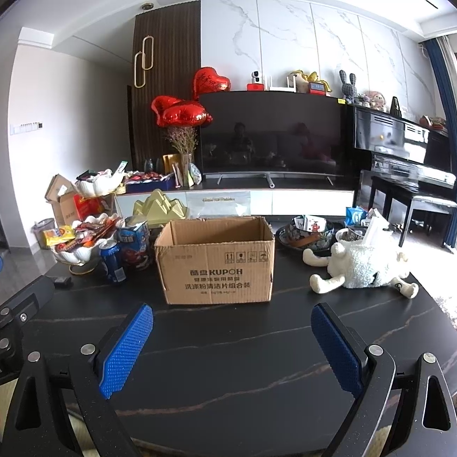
Prompt: To spot the blue snack tin at (x=135, y=243) near the end of an edge-to-edge sweep of the photo, should the sweep begin at the right or left edge?
Response: right

Prompt: Would the white plush sheep be in the half of this photo touching the neighbouring image if the neighbour went on the right?
Response: yes

